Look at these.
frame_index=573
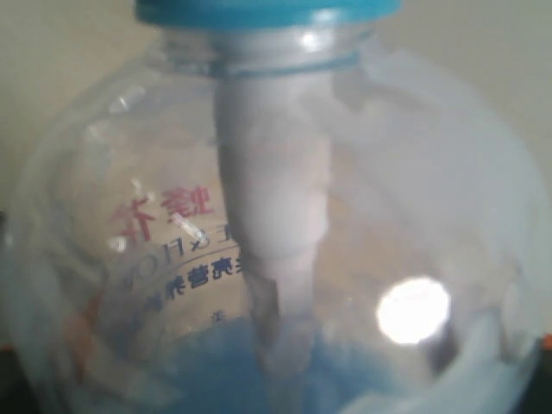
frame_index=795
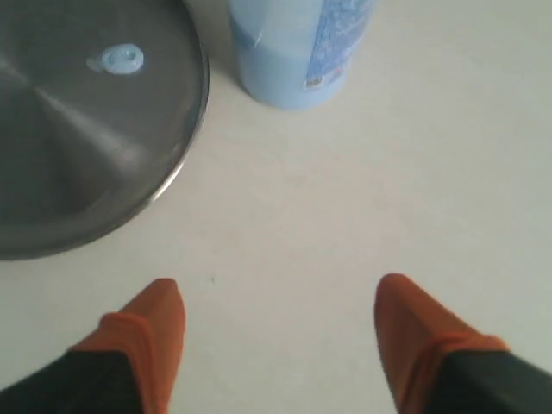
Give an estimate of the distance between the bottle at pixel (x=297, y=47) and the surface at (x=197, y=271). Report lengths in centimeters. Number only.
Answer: 16.7
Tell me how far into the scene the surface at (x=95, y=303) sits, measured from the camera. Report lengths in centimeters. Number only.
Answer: 29.8
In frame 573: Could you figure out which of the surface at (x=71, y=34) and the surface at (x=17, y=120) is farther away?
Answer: surface at (x=71, y=34)
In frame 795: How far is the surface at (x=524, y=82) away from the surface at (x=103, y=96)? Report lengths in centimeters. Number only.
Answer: 32.4
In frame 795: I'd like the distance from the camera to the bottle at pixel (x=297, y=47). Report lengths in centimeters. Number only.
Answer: 22.8
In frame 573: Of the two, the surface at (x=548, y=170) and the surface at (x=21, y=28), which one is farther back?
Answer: surface at (x=21, y=28)
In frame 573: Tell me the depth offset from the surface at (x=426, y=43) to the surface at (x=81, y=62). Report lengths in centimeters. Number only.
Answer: 9.4
